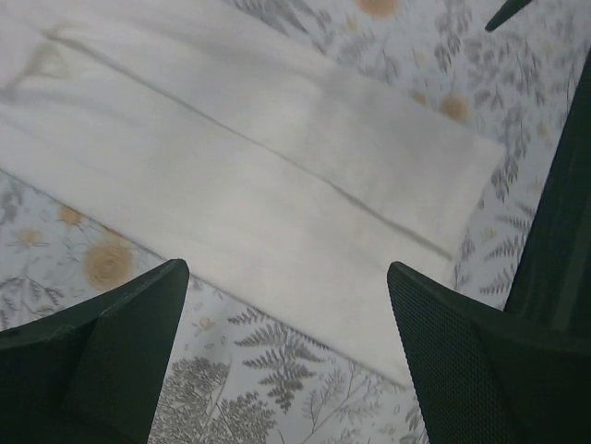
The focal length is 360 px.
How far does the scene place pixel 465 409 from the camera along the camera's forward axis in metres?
0.083

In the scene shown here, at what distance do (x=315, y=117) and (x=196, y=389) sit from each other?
26.0 cm

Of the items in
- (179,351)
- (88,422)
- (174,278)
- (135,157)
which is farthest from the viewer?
(135,157)

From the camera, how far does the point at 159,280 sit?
120 mm

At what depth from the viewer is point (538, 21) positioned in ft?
1.283

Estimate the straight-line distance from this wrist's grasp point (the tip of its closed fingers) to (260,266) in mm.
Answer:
167

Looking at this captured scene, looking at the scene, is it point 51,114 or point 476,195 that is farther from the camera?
point 476,195

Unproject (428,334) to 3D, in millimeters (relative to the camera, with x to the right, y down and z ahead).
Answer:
(41, 32, 105)

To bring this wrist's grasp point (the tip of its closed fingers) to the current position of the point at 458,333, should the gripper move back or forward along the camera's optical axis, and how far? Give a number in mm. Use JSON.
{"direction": "back", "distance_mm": 62}

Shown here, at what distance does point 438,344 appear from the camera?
0.325 feet

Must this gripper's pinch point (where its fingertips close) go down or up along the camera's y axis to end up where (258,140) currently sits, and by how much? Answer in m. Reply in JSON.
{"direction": "up", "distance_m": 0.096}

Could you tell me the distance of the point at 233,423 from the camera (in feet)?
0.956

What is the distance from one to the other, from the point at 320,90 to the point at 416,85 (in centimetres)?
9.8

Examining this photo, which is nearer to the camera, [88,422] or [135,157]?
[88,422]

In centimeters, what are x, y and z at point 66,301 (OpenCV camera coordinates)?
(-18.0, 6.2, 29.2)

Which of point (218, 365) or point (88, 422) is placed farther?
point (218, 365)

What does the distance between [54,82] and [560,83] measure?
50.3cm

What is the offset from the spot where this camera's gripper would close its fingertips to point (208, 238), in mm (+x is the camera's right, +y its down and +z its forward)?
(-68, -7, 163)

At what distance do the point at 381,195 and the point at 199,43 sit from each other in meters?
0.224

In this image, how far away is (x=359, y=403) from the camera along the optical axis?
1.001 ft

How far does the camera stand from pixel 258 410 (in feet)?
0.969

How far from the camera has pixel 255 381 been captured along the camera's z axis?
0.979 feet

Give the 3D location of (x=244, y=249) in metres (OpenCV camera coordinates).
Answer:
(-0.038, 0.021, 0.315)

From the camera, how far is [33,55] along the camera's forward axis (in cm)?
32.1

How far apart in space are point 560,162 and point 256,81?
31.8 centimetres

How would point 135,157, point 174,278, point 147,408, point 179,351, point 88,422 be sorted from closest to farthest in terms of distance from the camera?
point 88,422, point 147,408, point 174,278, point 179,351, point 135,157

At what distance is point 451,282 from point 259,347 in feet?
0.601
